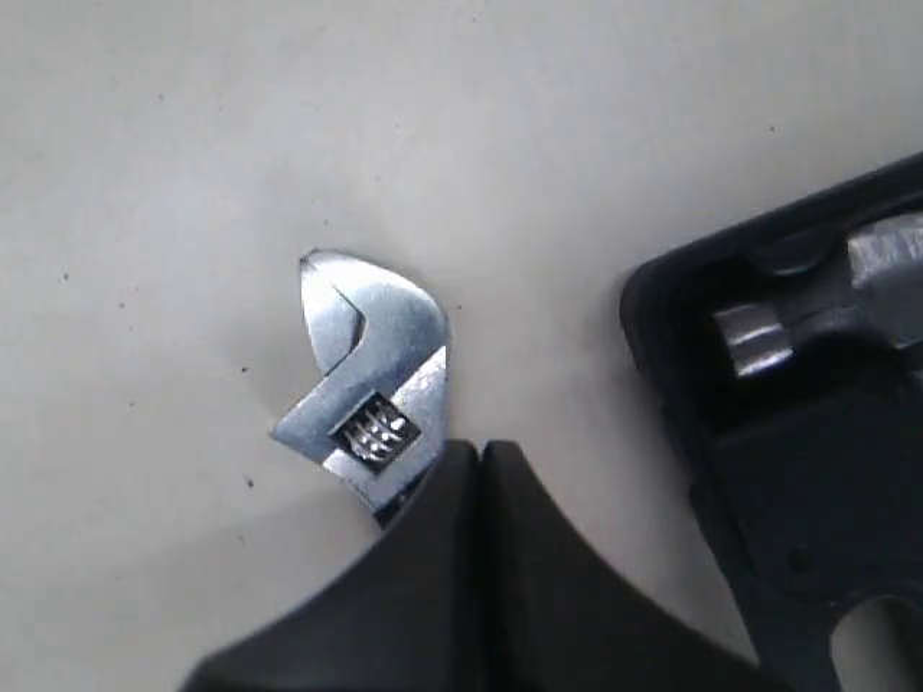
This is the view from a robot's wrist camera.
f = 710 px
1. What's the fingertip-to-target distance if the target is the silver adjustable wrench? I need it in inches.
around 2.6 inches
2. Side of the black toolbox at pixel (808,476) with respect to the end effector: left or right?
right
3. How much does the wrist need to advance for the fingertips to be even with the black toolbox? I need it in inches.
around 1.3 inches
